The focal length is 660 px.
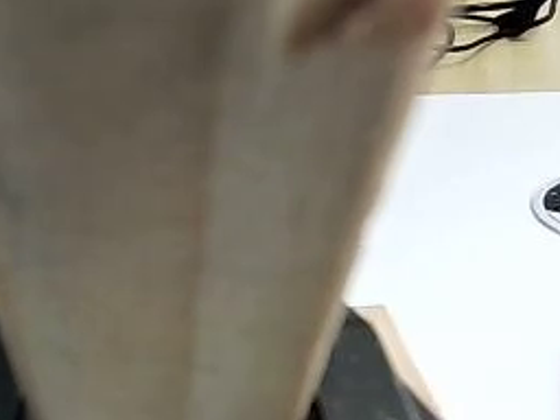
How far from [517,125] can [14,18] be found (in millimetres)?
384

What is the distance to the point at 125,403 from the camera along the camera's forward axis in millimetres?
55

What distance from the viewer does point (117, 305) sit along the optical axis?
52mm

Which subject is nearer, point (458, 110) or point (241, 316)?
point (241, 316)

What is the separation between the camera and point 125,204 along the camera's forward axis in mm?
47

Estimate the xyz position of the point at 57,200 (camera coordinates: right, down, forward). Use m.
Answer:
(-0.016, -0.001, 0.047)

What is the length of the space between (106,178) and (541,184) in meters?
0.33

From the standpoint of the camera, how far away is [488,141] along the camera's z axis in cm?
38.5

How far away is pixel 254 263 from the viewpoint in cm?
5.2

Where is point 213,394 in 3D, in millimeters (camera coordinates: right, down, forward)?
(-6, 16, 56)

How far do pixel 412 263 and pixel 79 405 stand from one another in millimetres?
269

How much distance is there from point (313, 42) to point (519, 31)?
19.67 inches

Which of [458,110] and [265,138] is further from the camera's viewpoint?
[458,110]

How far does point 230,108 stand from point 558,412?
0.24 meters

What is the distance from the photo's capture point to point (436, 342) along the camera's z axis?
27.6 centimetres

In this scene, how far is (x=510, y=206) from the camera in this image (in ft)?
1.11

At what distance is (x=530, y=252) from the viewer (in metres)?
0.31

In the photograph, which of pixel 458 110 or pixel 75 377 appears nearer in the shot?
pixel 75 377

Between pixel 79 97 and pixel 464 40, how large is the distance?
0.49m

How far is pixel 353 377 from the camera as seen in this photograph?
6.7 centimetres

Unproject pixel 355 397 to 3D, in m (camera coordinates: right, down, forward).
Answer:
(0.007, 0.018, 0.065)
